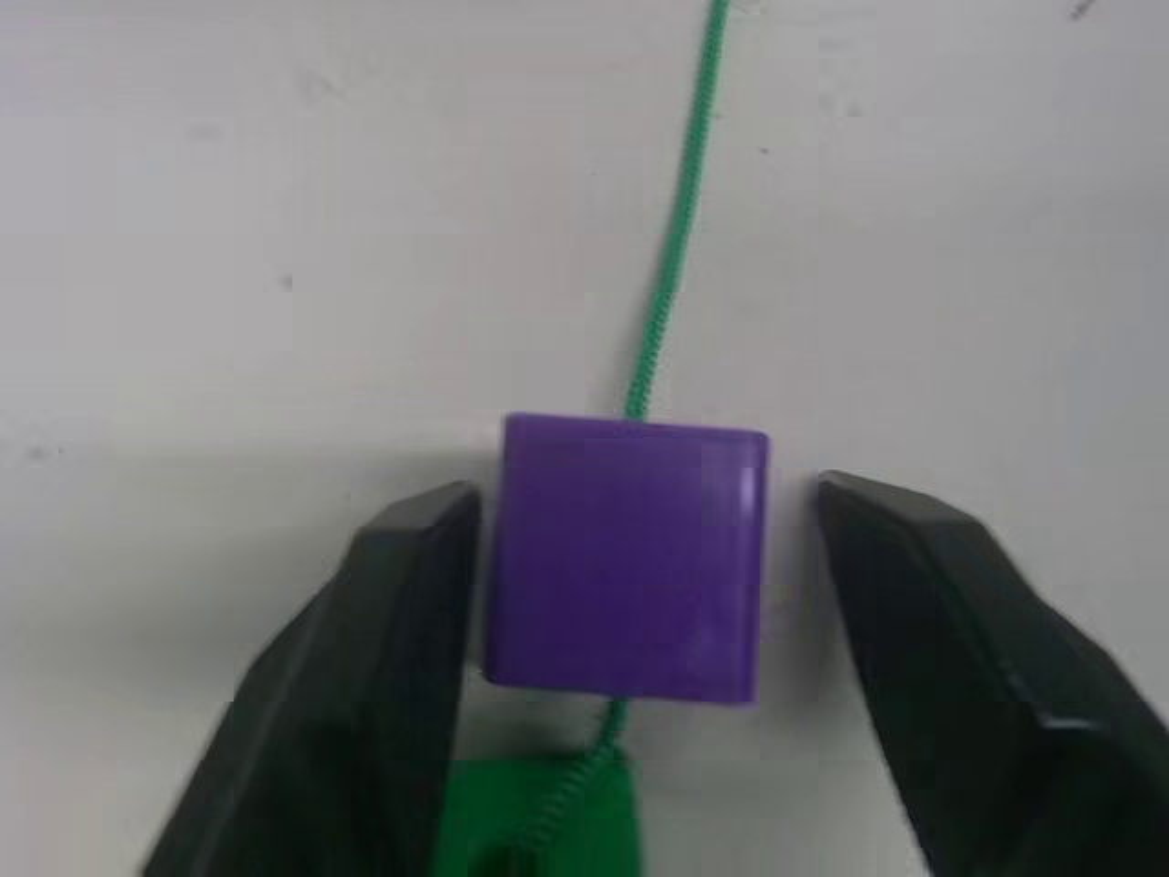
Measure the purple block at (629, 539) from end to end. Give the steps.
Physical span ≈ 3.3 cm
Endpoints: (620, 694), (636, 423)
Span in pixels = √((636 - 620)² + (694 - 423)²) = 271 px
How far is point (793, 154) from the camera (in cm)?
11.4
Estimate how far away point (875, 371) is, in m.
0.107
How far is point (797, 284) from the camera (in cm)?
11.0
